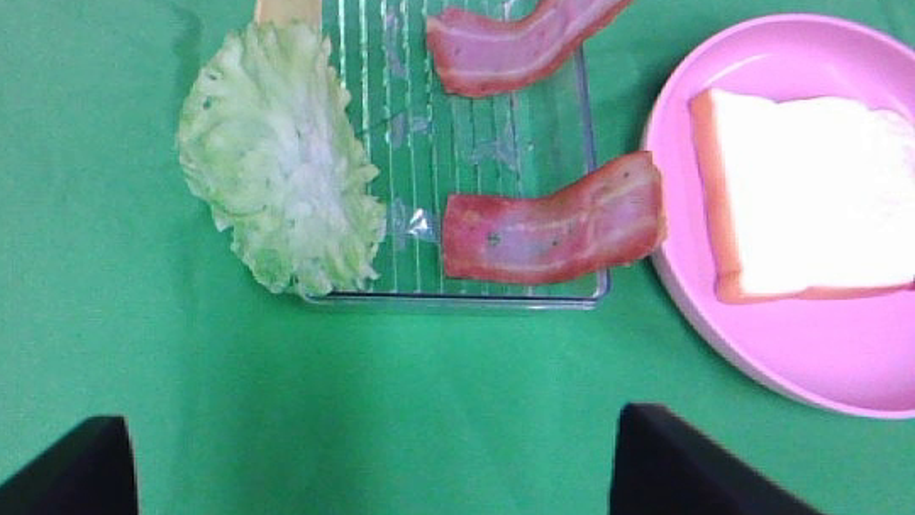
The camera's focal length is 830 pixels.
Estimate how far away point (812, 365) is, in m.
0.410
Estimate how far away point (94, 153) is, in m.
0.380
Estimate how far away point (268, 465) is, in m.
0.354
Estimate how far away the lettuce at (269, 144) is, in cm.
32.1
